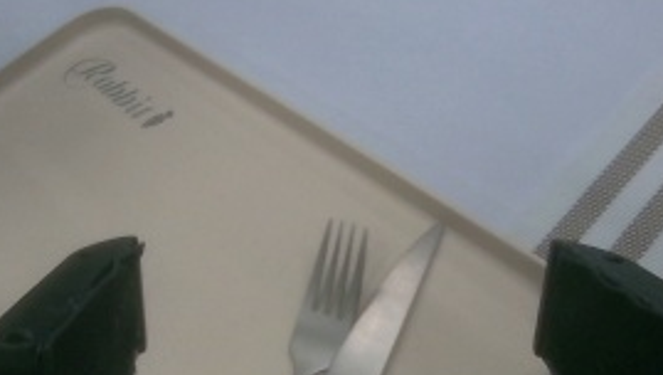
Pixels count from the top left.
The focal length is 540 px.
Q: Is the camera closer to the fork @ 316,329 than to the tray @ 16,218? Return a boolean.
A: True
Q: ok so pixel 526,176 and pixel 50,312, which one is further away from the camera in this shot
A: Pixel 526,176.
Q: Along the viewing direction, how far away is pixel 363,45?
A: ~33.5 centimeters.
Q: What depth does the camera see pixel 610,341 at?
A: ~8.1 centimeters.
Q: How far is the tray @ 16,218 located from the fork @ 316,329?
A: ~18.5 centimeters.
